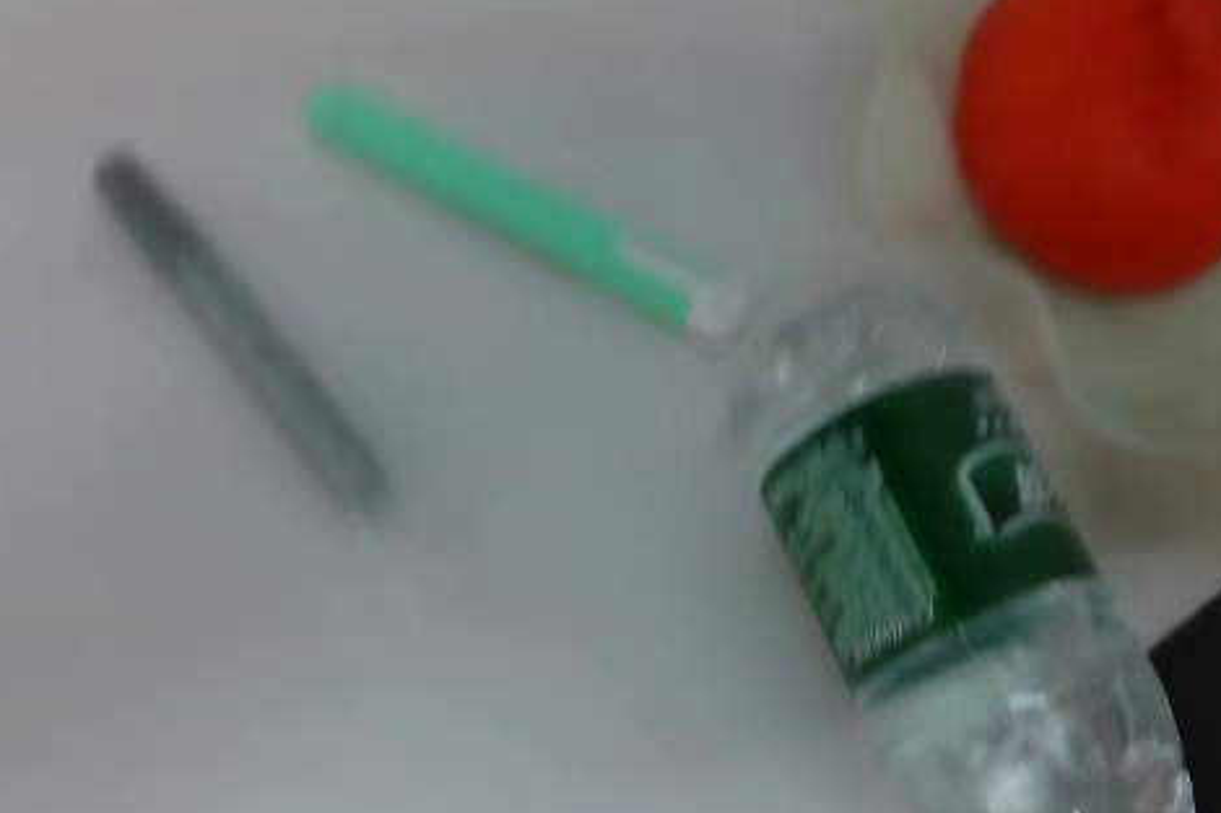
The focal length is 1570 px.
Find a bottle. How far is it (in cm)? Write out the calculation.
Position in the image: (965, 674)
Endpoints: (879, 742), (1115, 616)
Size in pixels = √((1115 − 879)² + (742 − 616)²) = 268 px
True size ≈ 5.5 cm
Distance = focal length × true size ÷ size in pixels = 1570 × 5.5 ÷ 268 = 32.2 cm
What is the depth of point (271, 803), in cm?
34.5
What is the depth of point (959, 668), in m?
0.32
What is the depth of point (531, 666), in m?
0.36
